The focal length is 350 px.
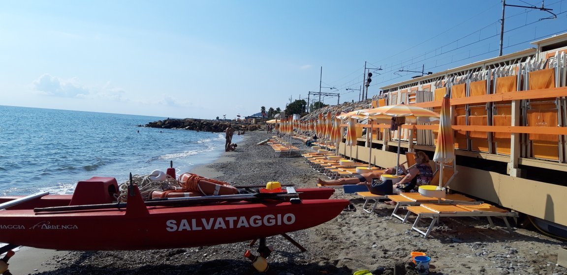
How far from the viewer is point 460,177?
6.35m

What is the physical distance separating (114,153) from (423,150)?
2217 centimetres

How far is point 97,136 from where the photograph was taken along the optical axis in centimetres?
4462

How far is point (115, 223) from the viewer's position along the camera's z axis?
147 inches

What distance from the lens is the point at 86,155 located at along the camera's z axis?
22.8m

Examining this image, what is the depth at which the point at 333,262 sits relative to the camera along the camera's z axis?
14.3 ft

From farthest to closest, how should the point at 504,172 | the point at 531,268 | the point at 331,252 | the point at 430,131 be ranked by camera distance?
the point at 430,131, the point at 504,172, the point at 331,252, the point at 531,268

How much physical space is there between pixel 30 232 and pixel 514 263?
5269 mm

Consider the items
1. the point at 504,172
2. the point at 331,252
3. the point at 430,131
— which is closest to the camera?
the point at 331,252

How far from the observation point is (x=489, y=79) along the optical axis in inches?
233

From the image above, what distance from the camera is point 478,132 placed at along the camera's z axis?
6.18 metres

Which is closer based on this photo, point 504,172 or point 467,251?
point 467,251

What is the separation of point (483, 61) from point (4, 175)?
21042 millimetres

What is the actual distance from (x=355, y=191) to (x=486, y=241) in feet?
8.17

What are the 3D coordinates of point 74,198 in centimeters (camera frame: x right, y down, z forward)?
(-250, 73, 418)

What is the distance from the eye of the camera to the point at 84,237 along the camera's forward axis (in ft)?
12.4

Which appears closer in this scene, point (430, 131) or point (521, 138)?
point (521, 138)

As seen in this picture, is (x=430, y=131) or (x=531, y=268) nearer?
(x=531, y=268)

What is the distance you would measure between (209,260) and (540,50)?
11064 mm

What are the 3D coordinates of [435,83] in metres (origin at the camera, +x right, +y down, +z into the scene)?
(3.64, -1.29, 8.36)

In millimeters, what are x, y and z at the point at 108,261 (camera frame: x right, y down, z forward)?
(-2334, 1653, 4656)

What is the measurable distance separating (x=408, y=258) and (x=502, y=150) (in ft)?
9.24

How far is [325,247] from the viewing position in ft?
16.2
